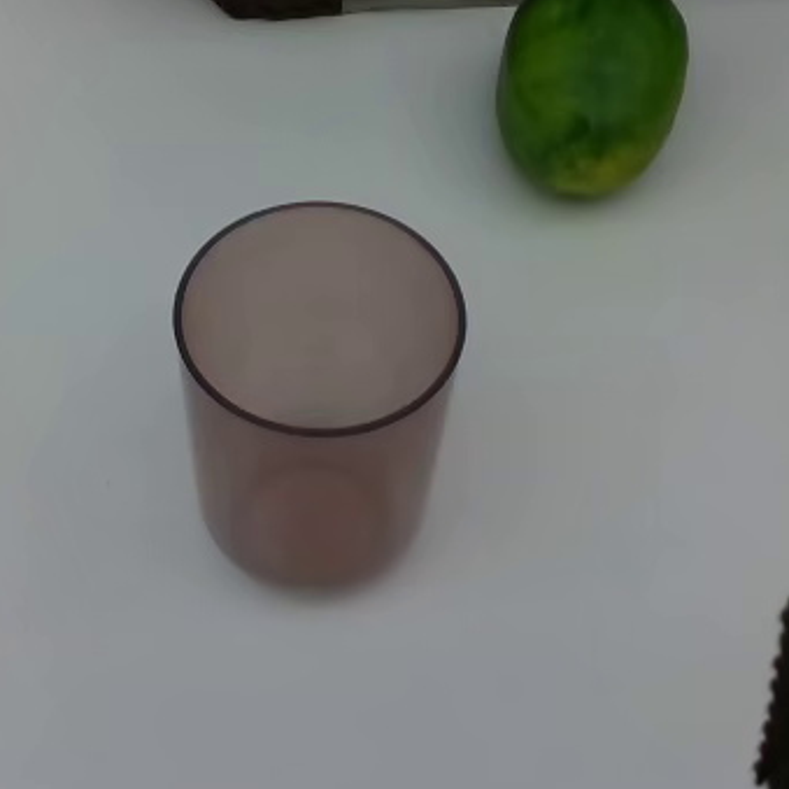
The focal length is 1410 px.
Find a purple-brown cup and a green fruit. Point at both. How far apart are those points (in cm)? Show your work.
Purple-brown cup: pixel (322, 394), depth: about 38.9 cm
Green fruit: pixel (592, 84), depth: about 44.8 cm
Gap across the image: about 12.8 cm
Depth gap = 44.8 - 38.9 = 5.9 cm
Straight-line distance = sqrt(gap across the image^2 + depth gap^2) = sqrt(12.8^2 + 5.9^2) = 14.1 cm
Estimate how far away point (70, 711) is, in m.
0.386
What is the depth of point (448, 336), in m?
0.345
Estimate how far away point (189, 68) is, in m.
0.531
